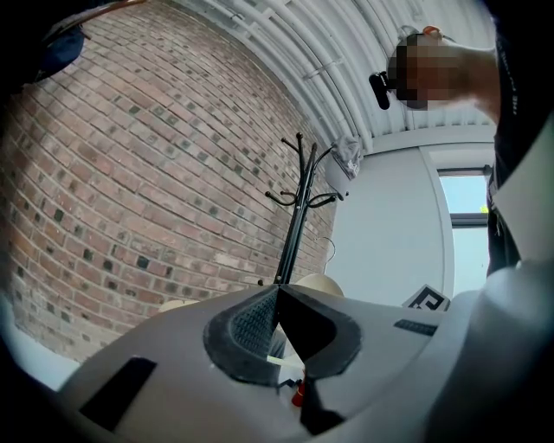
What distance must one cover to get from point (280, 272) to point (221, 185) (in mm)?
441

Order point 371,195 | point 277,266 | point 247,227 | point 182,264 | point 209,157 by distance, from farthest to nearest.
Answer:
1. point 371,195
2. point 277,266
3. point 247,227
4. point 209,157
5. point 182,264

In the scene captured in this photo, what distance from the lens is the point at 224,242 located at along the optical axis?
0.559 metres

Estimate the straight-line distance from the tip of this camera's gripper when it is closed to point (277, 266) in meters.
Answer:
0.717

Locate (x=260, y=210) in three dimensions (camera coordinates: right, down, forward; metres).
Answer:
(-0.091, -0.057, 0.706)

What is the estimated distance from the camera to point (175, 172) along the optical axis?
1.348 feet

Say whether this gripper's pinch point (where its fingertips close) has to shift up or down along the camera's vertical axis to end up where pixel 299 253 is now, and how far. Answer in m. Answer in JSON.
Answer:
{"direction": "down", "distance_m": 0.186}

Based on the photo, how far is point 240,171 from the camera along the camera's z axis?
615 millimetres

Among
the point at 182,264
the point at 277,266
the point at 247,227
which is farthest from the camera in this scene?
the point at 277,266

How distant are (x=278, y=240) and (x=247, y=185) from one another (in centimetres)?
37.3

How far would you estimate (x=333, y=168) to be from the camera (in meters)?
0.400

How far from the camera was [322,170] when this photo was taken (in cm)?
125.0

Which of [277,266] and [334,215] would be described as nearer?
[277,266]

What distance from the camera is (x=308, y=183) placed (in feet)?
1.580

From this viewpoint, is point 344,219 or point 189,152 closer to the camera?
point 189,152

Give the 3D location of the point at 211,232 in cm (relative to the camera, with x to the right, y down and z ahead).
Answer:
(-28.0, 4.8, 51.8)

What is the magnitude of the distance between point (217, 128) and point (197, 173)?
0.257m

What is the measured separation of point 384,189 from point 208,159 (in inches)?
63.86

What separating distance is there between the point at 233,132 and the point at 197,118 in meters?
0.189

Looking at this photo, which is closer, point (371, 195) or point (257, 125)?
point (257, 125)

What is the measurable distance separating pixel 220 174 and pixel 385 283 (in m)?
1.442

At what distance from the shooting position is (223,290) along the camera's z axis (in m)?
0.544

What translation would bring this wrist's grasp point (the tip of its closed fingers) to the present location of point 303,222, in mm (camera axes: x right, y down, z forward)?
(86, -47, 364)

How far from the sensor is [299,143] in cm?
38.2

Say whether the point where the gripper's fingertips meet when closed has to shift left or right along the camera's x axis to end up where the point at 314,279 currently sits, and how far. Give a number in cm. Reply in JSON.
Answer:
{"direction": "right", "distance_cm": 5.3}

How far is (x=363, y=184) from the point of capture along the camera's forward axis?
1369mm

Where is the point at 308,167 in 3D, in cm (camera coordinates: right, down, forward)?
(13.0, -22.6, 51.9)
